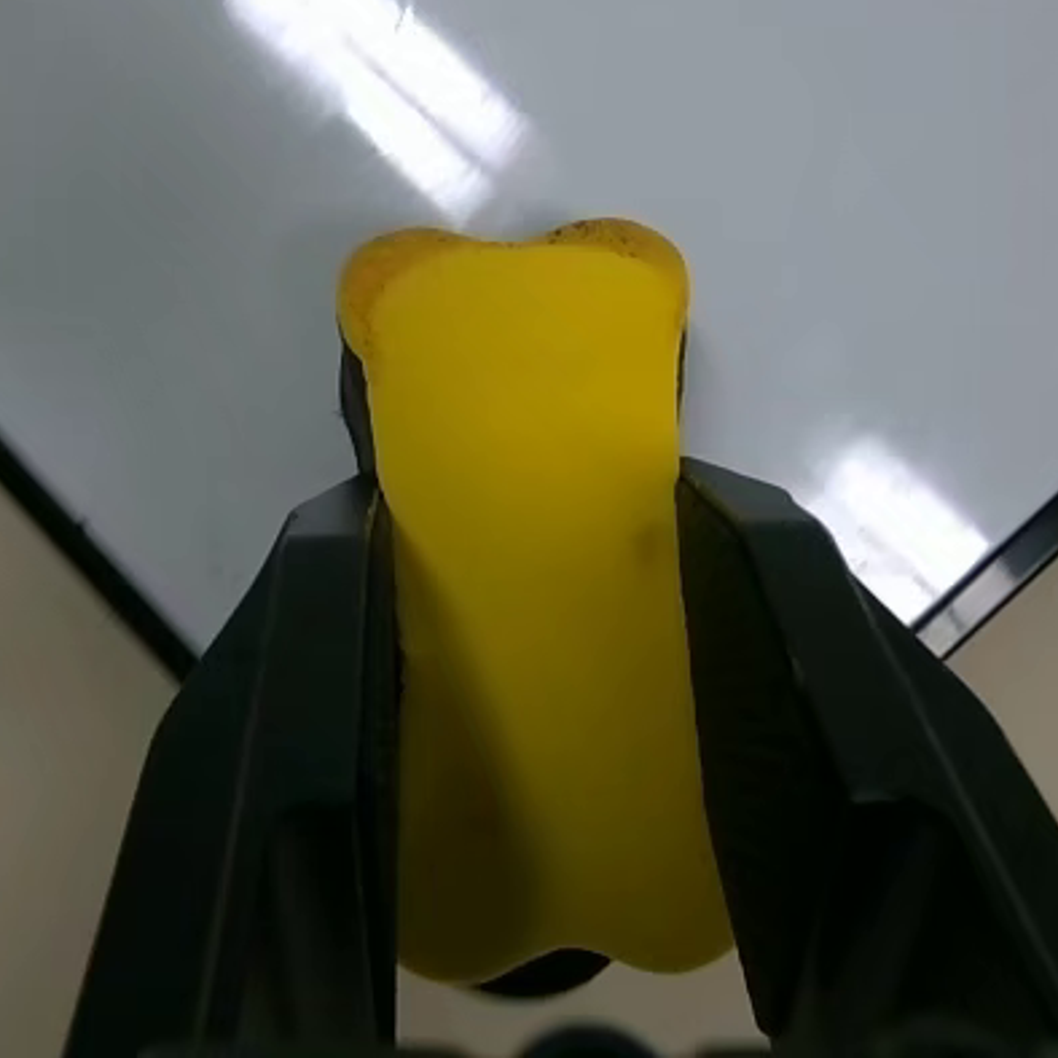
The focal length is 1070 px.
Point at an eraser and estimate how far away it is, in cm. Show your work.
Pixel: (533, 578)
Edge pixels: (510, 243), (557, 951)
Span in the image = √((557 − 510)² + (951 − 243)²) = 710 px
True span ≈ 6.1 cm
Distance = focal length × true span / span in the image = 1070 × 6.1 / 710 = 9.2 cm
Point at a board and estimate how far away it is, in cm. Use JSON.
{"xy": [653, 12], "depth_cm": 12.4}
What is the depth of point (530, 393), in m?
0.095
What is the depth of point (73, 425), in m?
0.126
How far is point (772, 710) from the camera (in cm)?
7.1
